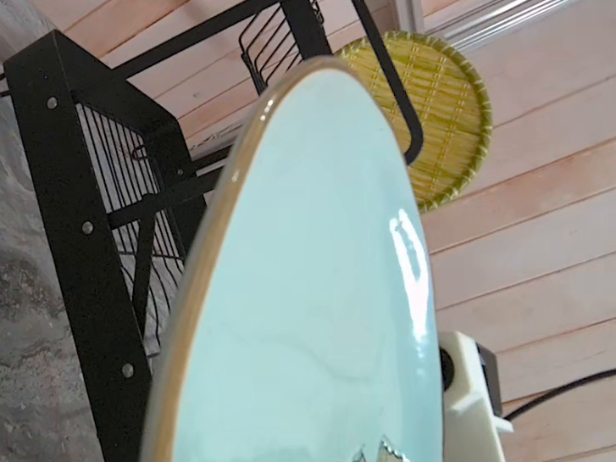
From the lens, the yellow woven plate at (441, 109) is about 0.618 m away.
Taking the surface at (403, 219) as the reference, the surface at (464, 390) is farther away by 0.059 m.
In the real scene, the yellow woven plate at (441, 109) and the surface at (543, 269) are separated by 0.292 m, point to point.
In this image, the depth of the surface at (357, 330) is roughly 0.193 m.
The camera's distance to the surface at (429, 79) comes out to 0.618 m.
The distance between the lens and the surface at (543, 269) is 0.814 m.
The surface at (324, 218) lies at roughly 0.166 m from the camera.
